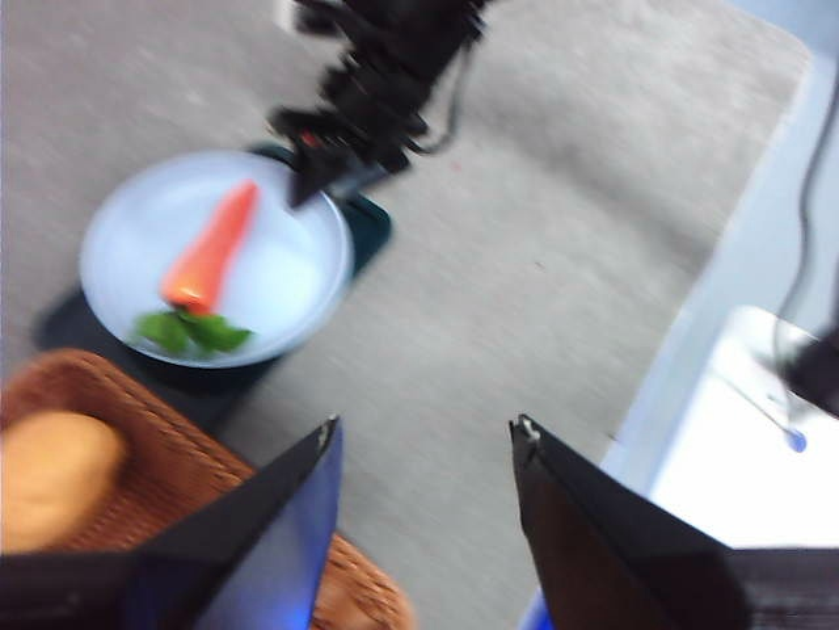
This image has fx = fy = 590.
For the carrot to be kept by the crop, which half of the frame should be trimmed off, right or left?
Right
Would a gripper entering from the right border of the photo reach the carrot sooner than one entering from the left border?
No
